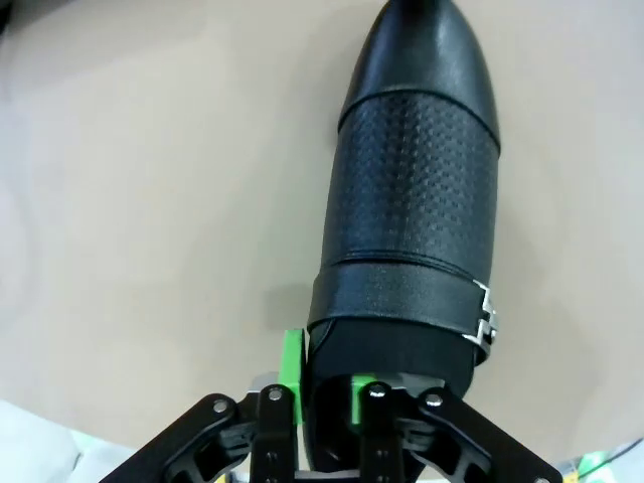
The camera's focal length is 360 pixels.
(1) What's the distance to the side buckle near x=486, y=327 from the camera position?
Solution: I'd estimate 0.130 metres.
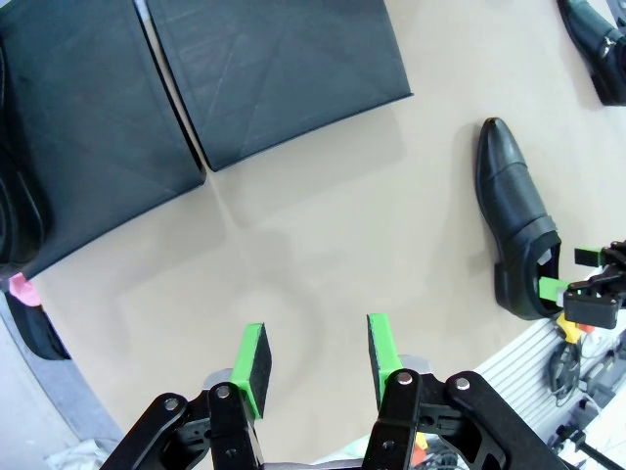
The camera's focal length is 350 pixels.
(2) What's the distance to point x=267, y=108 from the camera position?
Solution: I'd estimate 0.298 metres.
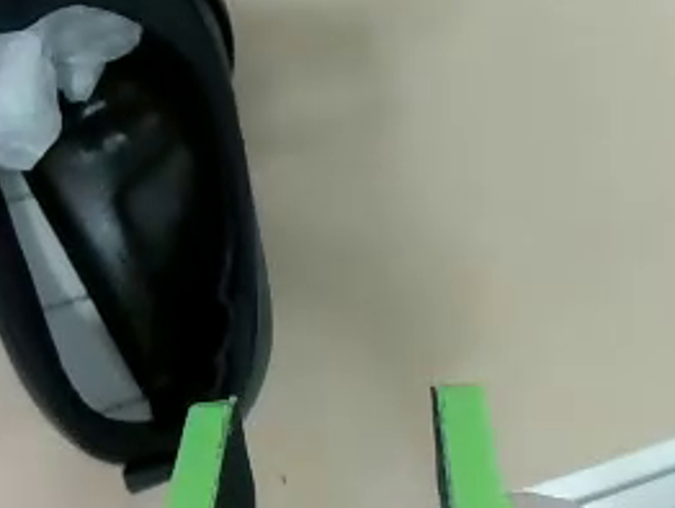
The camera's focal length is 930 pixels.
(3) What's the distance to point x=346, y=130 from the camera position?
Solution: I'd estimate 0.295 metres.
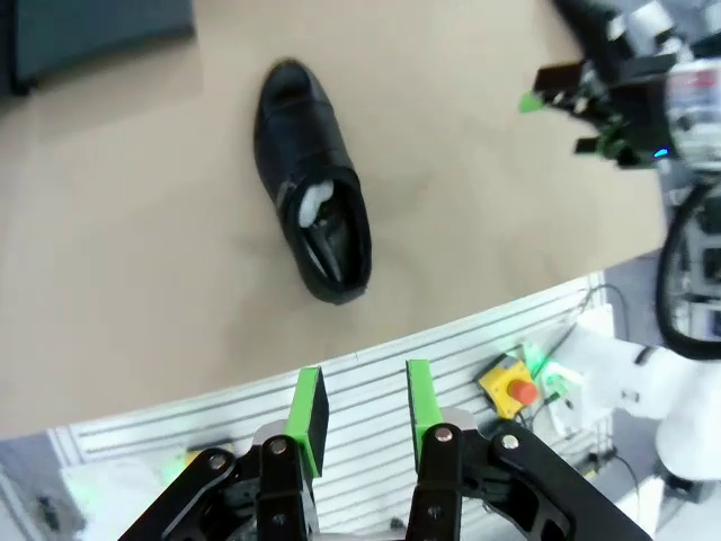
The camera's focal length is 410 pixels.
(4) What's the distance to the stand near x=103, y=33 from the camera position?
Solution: I'd estimate 0.313 metres.
